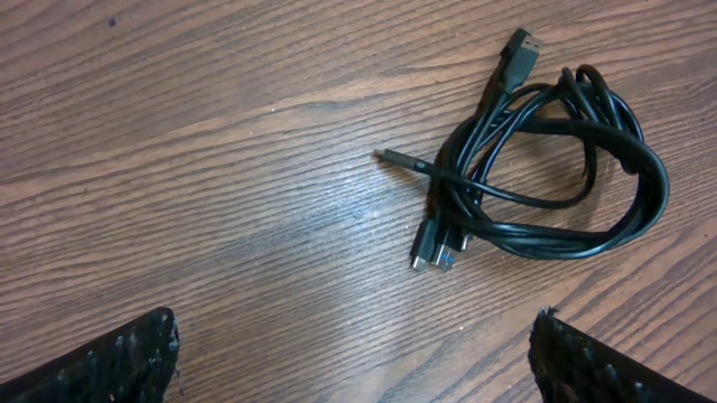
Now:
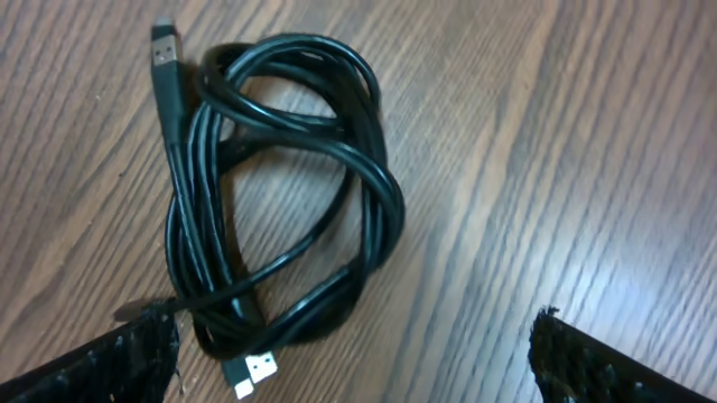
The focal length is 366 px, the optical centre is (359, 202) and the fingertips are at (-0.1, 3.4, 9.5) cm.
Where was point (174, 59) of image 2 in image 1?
[537, 52]
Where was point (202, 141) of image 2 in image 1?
[526, 106]
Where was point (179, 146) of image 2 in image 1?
[506, 95]
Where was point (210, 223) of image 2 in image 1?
[494, 148]
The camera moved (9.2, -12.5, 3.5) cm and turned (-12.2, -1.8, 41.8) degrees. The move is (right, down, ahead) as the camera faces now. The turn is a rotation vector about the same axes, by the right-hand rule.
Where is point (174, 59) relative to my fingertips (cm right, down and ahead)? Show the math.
In image 1: (537, 52)
Lens distortion: small
Corrected for the turn = (537, 52) rotated by (12.2, 1.8, -41.8) degrees = (378, -150)
Parallax in y = -150 - 59 = -209 px
Pixels from centre = -150 - 202 = -352 px
Depth = (focal length · move down - pixels from centre · move ahead) / parallax = (366 · (-12.5) - (-352) · 3.5) / (-209) = (-4575 - (-1232)) / (-209) = -3343 / (-209) = 16.0 cm
Right of the camera = (x - centre x) · depth / focal length = (174 - 359) · 16.0 / 366 = -8.1 cm
Down from the camera = (y - centre y) · depth / focal length = (59 - 202) · 16.0 / 366 = -6.3 cm
Offset = (right, down, depth) - fingertips = (-8.1, -6.3, 16.0) - (-0.1, 3.4, 9.5) = (-8.0, -9.7, 6.5) cm
Is that point where the fingertips would close? no
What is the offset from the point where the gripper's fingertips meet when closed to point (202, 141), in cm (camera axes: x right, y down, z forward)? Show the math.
In image 1: (526, 106)
Lens distortion: small
Corrected for the turn = (526, 106) rotated by (12.2, 1.8, -41.8) degrees = (409, -86)
Parallax in y = -86 - 141 = -227 px
Pixels from centre = -86 - 202 = -288 px
Depth = (focal length · move down - pixels from centre · move ahead) / parallax = (366 · (-12.5) - (-288) · 3.5) / (-227) = (-4575 - (-1008)) / (-227) = -3567 / (-227) = 15.7 cm
Right of the camera = (x - centre x) · depth / focal length = (202 - 359) · 15.7 / 366 = -6.7 cm
Down from the camera = (y - centre y) · depth / focal length = (141 - 202) · 15.7 / 366 = -2.6 cm
Offset = (right, down, depth) - fingertips = (-6.7, -2.6, 15.7) - (-0.1, 3.4, 9.5) = (-6.6, -6.0, 6.2) cm
Is that point where the fingertips would close? no
